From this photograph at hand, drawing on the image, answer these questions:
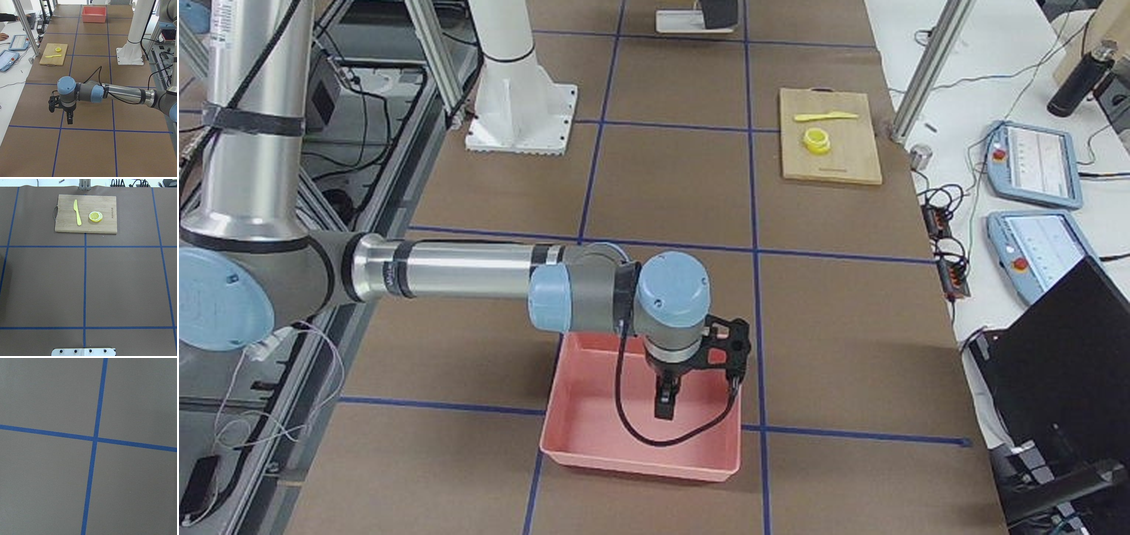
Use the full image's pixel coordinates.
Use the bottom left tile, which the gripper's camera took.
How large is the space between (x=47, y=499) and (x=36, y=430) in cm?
15.3

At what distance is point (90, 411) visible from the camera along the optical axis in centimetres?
37.9

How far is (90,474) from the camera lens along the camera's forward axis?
1.228 ft

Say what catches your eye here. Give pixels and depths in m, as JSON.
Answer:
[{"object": "tape crossing", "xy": [95, 438], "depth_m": 0.378}]

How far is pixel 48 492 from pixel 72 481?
2.26 inches

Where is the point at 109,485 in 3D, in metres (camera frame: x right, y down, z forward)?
(0.045, 0.085, 0.376)

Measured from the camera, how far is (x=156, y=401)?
387 mm

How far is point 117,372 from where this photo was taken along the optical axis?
0.385m

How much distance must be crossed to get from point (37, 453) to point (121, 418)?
19.9cm

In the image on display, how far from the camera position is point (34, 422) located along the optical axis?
0.372 metres

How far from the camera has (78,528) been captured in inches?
14.55

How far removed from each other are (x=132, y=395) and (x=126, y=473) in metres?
0.174

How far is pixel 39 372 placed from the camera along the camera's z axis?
1.235ft

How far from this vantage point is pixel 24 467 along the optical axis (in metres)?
0.368

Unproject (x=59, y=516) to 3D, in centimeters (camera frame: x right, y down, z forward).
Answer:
(-6.3, 15.1, 36.8)
